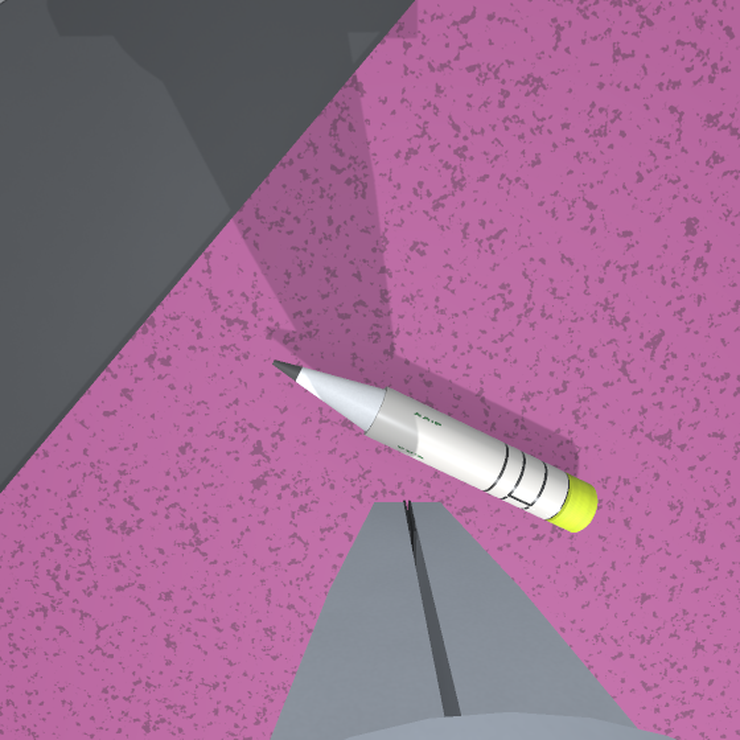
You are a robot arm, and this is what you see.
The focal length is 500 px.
Operator: Can you confirm the jaws are lined up with the marker to within 5cm?
A. No B. Yes
Robot: B
Operator: Give the fingertip-relative position of the spot at (0, 701), gripper frame.
A. right: 14cm / up: 8cm / forward: 3cm B. left: 14cm / up: 8cm / forward: 3cm C. left: 14cm / down: 8cm / forward: 3cm D. right: 14cm / down: 8cm / forward: 3cm
Robot: C
Operator: move needed by the fingertips to reach the spot at (233, 736), gripper frame
A. right: 6cm / down: 10cm / forward: 3cm B. left: 6cm / down: 10cm / forward: 3cm C. right: 6cm / up: 10cm / forward: 3cm D. left: 6cm / up: 10cm / forward: 3cm
Robot: B
Operator: Exercise: find the lateral displacement from the fingertips to the spot at (327, 27).
A. left: 2cm B. right: 2cm
Robot: A
Operator: To aim the TCP right at the spot at (327, 27), is that up or down in the image?
A. down B. up
Robot: B
